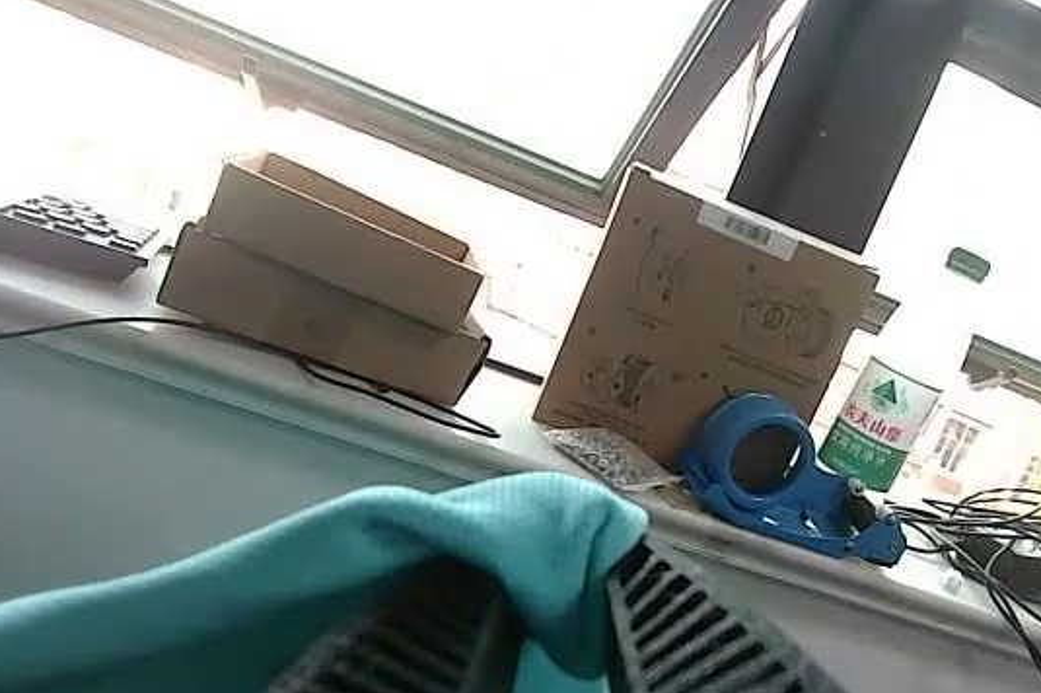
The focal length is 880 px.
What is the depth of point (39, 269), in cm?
54.5
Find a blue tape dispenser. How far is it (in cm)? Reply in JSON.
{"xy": [777, 474], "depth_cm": 66.9}
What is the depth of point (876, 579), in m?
0.635
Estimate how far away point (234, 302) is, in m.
0.551
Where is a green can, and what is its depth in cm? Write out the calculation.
Pixel: (884, 425)
Edge pixels: (843, 407), (913, 445)
Size in pixels = sqrt((913 - 843)**2 + (445 - 407)**2) = 80 px
Real size ~ 6.5 cm
Depth = focal length * real size / size in pixels = 880 * 6.5 / 80 = 71.5 cm
